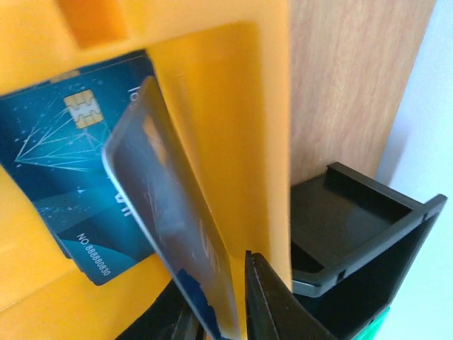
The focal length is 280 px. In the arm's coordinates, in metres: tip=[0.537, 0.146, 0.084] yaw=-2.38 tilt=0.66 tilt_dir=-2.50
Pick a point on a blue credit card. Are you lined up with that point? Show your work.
Blue credit card: pixel (203, 268)
Going straight down, the gripper lands at: (148, 184)
Gap right in the image ≈ -0.012 m (measured parallel to the ground, though from here the point appears right of the landing spot)
Gap up in the image ≈ 0.012 m (measured parallel to the ground, though from here the point appears below the landing spot)
Image right, in the arm's axes = (cos(yaw), sin(yaw)) = (cos(-2.38), sin(-2.38)) = (-0.724, -0.690)
Image up, in the arm's axes = (-sin(yaw), cos(yaw)) = (0.690, -0.724)
Move = gap right · image right + gap up · image up = -0.012 · (-0.724, -0.690) + 0.012 · (0.690, -0.724) = (0.017, 0.000) m
Goal = tip + move = (0.537, 0.146) + (0.017, 0.000) = (0.554, 0.146) m
Distance to move = √(0.017² + 0.000²) = 0.017 m
Lined up (within 0.02 m)? 0.017 < 0.02, so yes
